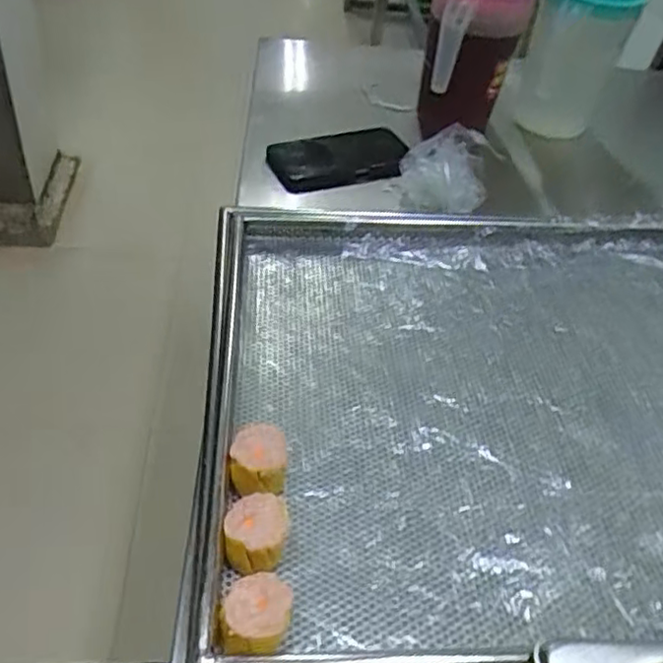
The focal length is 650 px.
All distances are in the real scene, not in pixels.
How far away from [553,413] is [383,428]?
0.444 ft

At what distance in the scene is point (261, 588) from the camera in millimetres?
344

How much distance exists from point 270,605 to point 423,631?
0.091 metres

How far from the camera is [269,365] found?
1.664ft

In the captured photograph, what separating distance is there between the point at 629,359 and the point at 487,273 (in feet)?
0.470

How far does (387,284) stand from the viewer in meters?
0.597

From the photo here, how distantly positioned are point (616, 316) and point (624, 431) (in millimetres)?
135

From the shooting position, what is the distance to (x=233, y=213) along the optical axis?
2.002 ft

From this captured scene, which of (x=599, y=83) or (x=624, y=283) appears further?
(x=599, y=83)

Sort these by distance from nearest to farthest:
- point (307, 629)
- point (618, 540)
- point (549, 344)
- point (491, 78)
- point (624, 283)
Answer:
point (307, 629), point (618, 540), point (549, 344), point (624, 283), point (491, 78)

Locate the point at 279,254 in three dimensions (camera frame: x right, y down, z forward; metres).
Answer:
(-0.050, -0.074, 0.619)

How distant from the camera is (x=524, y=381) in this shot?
525 millimetres

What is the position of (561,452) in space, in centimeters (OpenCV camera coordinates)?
(16.5, 8.7, 47.4)

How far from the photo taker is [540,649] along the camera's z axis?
0.333 m

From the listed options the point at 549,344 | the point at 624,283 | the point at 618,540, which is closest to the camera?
the point at 618,540

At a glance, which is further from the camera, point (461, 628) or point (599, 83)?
point (599, 83)

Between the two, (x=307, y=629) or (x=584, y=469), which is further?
(x=584, y=469)

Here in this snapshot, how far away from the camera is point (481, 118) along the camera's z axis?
2.824 feet

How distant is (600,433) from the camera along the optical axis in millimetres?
490

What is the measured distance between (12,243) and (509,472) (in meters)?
1.683

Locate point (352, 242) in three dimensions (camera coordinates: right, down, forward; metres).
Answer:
(0.020, -0.086, 0.630)

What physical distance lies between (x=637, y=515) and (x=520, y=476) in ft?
0.252

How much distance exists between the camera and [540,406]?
1.663 feet
